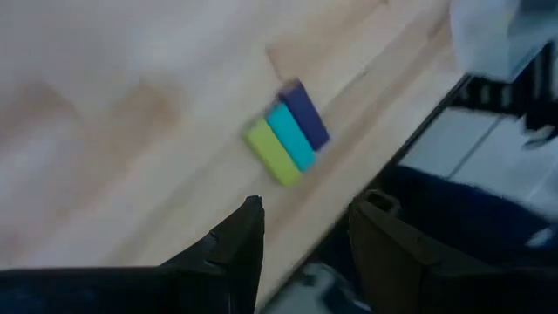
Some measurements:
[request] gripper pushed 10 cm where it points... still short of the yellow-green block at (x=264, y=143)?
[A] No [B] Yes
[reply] [B] Yes
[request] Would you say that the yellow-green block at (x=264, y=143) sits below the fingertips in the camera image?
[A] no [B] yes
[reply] [A] no
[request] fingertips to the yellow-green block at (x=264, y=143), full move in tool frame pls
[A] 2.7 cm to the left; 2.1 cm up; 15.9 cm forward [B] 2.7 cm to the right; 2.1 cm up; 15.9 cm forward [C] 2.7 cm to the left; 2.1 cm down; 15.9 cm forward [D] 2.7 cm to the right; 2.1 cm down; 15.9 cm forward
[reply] [C] 2.7 cm to the left; 2.1 cm down; 15.9 cm forward
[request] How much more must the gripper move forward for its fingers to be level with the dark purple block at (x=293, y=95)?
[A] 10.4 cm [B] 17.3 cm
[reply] [B] 17.3 cm
